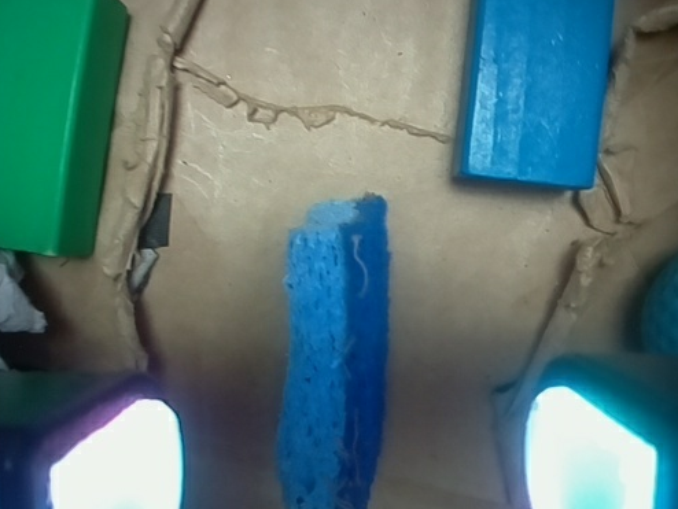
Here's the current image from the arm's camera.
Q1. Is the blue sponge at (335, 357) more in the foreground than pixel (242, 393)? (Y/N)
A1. Y.

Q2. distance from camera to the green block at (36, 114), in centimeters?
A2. 9.2 cm.

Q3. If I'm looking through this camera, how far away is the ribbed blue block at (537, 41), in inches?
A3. 3.6 in.

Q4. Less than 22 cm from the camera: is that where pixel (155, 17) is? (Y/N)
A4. Y.

